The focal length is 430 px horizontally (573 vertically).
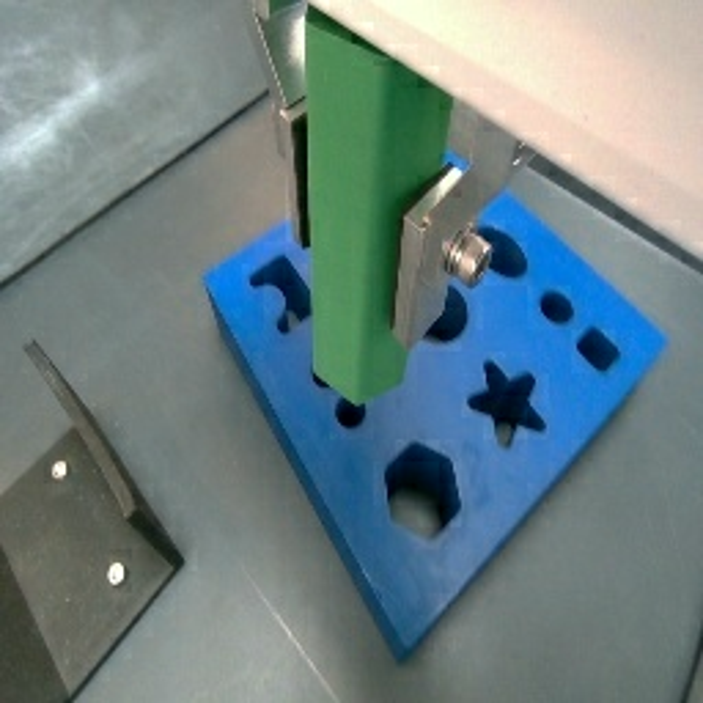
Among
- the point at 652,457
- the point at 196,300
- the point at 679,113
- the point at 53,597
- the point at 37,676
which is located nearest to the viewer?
the point at 679,113

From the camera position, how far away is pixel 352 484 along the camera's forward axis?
9.44 inches

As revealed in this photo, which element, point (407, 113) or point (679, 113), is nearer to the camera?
point (679, 113)

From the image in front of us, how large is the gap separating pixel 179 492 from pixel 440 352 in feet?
0.622

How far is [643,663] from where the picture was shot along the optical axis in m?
0.241

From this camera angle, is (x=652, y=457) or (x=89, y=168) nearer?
(x=652, y=457)

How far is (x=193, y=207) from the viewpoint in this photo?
41.9 centimetres

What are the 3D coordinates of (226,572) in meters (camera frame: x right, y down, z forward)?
(-0.073, 0.104, 0.268)

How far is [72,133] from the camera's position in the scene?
401mm

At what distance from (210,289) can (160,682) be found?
0.611 feet

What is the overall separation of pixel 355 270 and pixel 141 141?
39.4cm

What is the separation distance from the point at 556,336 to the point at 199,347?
0.264 meters

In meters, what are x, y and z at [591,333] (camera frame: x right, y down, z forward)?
(0.167, -0.009, 0.286)

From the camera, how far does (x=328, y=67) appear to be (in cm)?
9.8

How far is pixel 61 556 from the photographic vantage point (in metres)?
0.268

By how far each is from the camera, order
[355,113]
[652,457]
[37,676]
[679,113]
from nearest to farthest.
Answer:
[679,113] → [355,113] → [37,676] → [652,457]

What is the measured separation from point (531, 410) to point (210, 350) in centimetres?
23.8

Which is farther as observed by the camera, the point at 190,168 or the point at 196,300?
the point at 190,168

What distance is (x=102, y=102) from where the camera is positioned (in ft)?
1.356

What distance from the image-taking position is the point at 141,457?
11.99 inches

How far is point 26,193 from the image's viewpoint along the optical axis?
1.258 feet

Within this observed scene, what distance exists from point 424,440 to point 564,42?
203 mm

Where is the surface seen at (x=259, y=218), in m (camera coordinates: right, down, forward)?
(-0.080, -0.095, 0.409)
